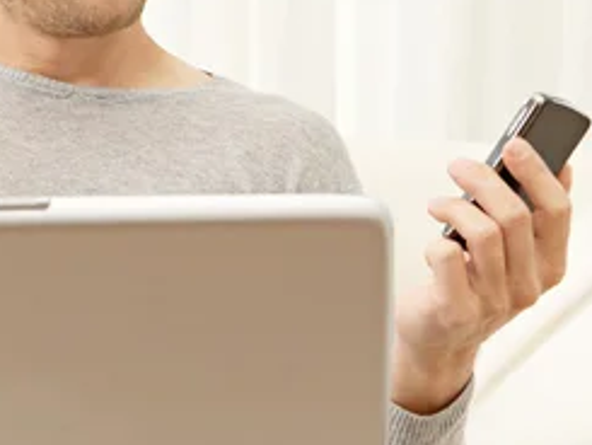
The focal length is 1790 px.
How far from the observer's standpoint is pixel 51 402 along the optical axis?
79 cm

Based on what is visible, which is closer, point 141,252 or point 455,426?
point 141,252

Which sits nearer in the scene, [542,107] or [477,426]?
[542,107]

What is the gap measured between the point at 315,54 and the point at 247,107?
36.4 inches

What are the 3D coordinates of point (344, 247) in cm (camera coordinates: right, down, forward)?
(2, 1, 78)

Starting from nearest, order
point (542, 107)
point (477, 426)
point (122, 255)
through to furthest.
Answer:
point (122, 255) → point (542, 107) → point (477, 426)

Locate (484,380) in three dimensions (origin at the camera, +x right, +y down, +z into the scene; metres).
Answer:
(0.16, 0.14, 1.53)

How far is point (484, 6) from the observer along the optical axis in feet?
8.02

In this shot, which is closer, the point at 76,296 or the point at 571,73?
the point at 76,296

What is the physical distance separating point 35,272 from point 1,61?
2.52ft

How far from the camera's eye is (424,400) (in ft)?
4.00

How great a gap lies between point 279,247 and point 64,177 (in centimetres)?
64

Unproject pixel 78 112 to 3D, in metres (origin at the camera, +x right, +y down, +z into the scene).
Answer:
(-0.18, -0.09, 1.45)

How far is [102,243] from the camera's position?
30.5 inches

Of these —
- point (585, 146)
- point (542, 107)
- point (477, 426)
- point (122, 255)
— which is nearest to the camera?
point (122, 255)

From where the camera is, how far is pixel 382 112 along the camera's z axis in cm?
240

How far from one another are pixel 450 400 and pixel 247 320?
460 mm

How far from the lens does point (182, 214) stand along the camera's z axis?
2.53 feet

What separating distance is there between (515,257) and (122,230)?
381 mm

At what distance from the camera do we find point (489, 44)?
2.44 meters

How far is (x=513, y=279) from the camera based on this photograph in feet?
3.60

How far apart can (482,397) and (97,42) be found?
0.44m

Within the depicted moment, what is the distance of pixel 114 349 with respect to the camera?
0.79 meters
